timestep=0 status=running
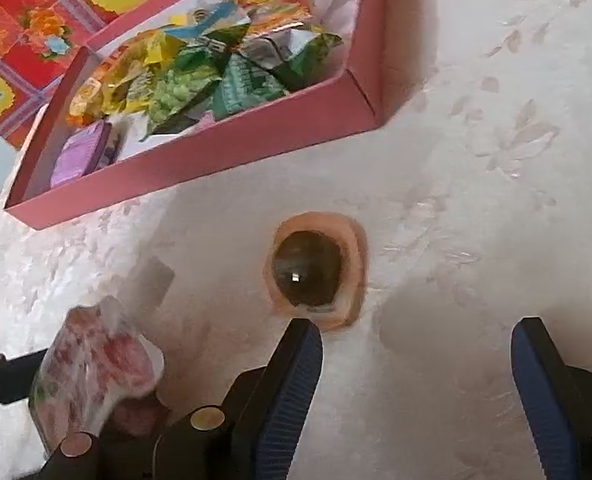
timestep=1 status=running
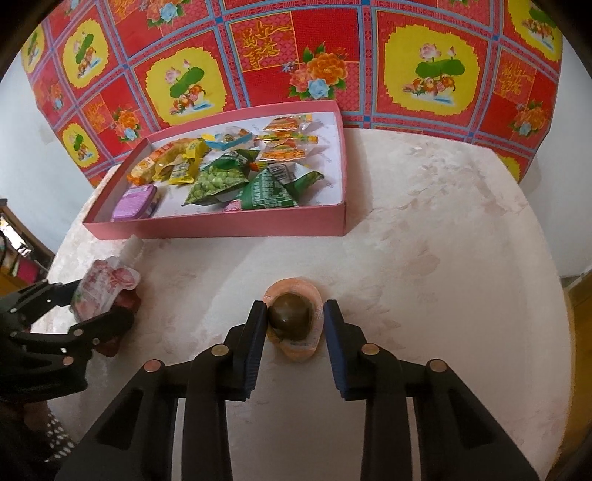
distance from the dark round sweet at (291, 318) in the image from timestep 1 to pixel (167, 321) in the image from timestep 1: 9.3 cm.
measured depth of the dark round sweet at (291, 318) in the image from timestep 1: 11.2 cm.
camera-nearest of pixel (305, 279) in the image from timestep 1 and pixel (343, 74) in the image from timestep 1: Pixel (305, 279) in the image from timestep 1.
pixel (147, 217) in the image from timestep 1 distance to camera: 19.3 cm.
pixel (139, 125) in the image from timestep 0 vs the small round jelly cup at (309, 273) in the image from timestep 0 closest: The small round jelly cup at (309, 273) in the image from timestep 0.
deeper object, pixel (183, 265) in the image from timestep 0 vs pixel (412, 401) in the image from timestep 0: Pixel (183, 265) in the image from timestep 0.
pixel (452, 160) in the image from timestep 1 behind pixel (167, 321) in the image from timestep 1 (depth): 4.9 cm.
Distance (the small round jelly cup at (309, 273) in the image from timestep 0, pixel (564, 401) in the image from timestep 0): 9.5 cm.
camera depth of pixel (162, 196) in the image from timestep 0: 23.8 cm.
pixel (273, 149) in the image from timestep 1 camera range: 18.3 cm.
